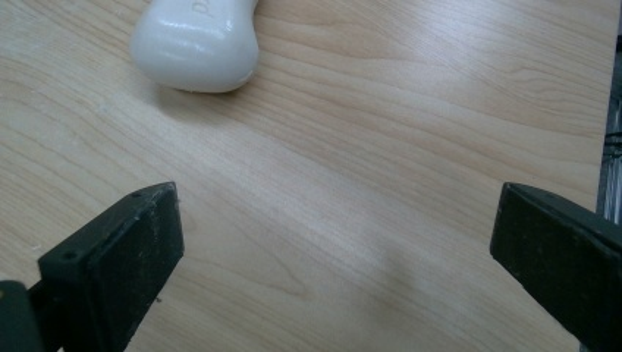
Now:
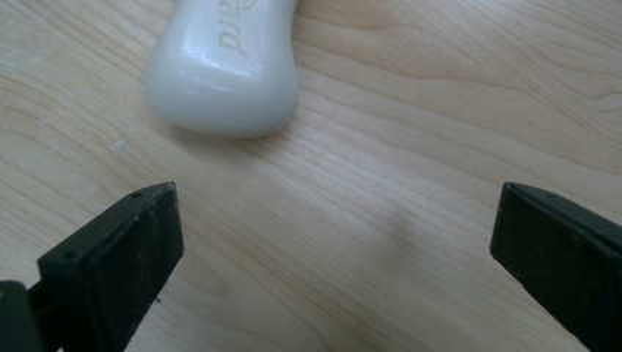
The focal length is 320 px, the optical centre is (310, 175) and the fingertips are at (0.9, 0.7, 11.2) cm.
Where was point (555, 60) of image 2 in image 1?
[472, 46]
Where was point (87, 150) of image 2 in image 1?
[73, 112]
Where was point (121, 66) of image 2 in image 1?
[108, 50]
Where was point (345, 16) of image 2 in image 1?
[298, 17]
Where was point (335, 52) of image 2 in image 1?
[291, 40]
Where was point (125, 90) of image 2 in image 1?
[111, 67]
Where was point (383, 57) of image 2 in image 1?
[331, 44]
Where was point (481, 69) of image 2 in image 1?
[413, 51]
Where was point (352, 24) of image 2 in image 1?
[305, 21]
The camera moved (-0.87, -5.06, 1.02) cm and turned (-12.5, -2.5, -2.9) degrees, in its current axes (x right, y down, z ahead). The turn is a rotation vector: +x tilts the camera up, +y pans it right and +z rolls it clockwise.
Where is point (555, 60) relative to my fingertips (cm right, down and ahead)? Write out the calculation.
In image 1: (472, 46)
Lens distortion: small
Corrected for the turn = (472, 46) rotated by (12.5, 2.5, 2.9) degrees = (521, -39)
Disparity in y = -39 − 60 = -99 px
Pixels from centre = -39 − 175 = -214 px
Depth = (focal length × move down − pixels from centre × move ahead) ÷ disparity = (320 × (-5.06) − (-214) × 1.02) ÷ (-99) = (-1619.2 − (-218.28)) ÷ (-99) = -1400.92 ÷ (-99) = 14.2 cm
Right of the camera = (x − centre x) × depth ÷ focal length = (555 − 310) × 14.2 ÷ 320 = 10.9 cm
Down from the camera = (y − centre y) × depth ÷ focal length = (60 − 175) × 14.2 ÷ 320 = -5.1 cm
From the fingertips = (right, down, depth) − fingertips = (10.9, -5.1, 14.2) − (0.9, 0.7, 11.2) = (10.0, -5.8, 3.0) cm
If I closed now, would that point be between the fingertips? no
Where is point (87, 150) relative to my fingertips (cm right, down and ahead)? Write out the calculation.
In image 1: (73, 112)
Lens distortion: small
Corrected for the turn = (73, 112) rotated by (12.5, 2.5, 2.9) degrees = (83, 26)
Disparity in y = 26 − 150 = -124 px
Pixels from centre = 26 − 175 = -149 px
Depth = (focal length × move down − pixels from centre × move ahead) ÷ disparity = (320 × (-5.06) − (-149) × 1.02) ÷ (-124) = (-1619.2 − (-151.98)) ÷ (-124) = -1467.22 ÷ (-124) = 11.8 cm
Right of the camera = (x − centre x) × depth ÷ focal length = (87 − 310) × 11.8 ÷ 320 = -8.2 cm
Down from the camera = (y − centre y) × depth ÷ focal length = (150 − 175) × 11.8 ÷ 320 = -0.9 cm
From the fingertips = (right, down, depth) − fingertips = (-8.2, -0.9, 11.8) − (0.9, 0.7, 11.2) = (-9.1, -1.6, 0.6) cm
If I closed now, would that point be between the fingertips? no
